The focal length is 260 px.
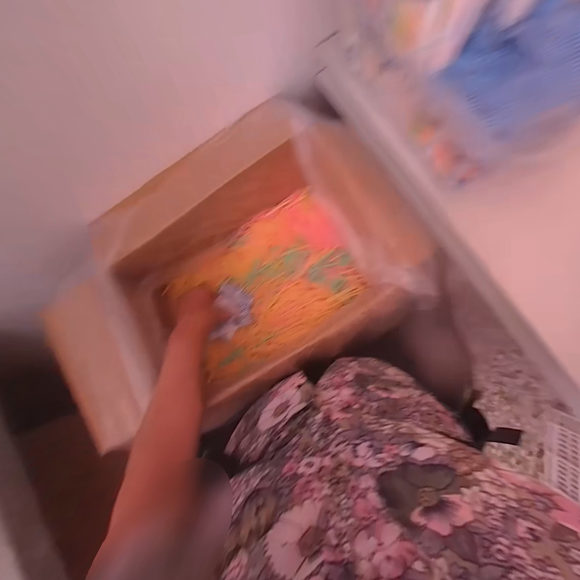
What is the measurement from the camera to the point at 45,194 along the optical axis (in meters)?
0.348

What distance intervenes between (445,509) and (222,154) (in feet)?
1.530

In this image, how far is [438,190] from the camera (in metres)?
0.345

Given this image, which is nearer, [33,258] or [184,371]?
[33,258]

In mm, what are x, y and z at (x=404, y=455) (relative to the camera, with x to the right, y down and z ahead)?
(101, 145, 230)

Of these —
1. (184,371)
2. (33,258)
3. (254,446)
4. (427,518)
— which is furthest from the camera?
(184,371)

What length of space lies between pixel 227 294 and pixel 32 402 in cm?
38.6

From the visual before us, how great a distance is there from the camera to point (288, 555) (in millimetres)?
178

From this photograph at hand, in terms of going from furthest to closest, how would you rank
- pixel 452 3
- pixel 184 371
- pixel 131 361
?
1. pixel 131 361
2. pixel 184 371
3. pixel 452 3

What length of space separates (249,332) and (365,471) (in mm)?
338

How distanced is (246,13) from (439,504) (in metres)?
0.681

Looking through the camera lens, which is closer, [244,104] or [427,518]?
[427,518]

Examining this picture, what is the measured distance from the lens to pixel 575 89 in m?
0.246

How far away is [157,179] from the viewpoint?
1.326 ft

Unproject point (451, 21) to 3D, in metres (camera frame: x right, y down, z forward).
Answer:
(0.139, -0.232, 0.227)

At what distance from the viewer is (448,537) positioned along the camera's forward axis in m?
0.176

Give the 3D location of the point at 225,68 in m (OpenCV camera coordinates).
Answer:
(-0.105, -0.364, 0.431)

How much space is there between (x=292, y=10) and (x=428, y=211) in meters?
0.436

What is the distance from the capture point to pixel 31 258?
24.5 cm

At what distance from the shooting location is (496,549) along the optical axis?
166 mm

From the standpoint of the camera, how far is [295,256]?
0.541 metres

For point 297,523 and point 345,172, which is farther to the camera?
point 345,172
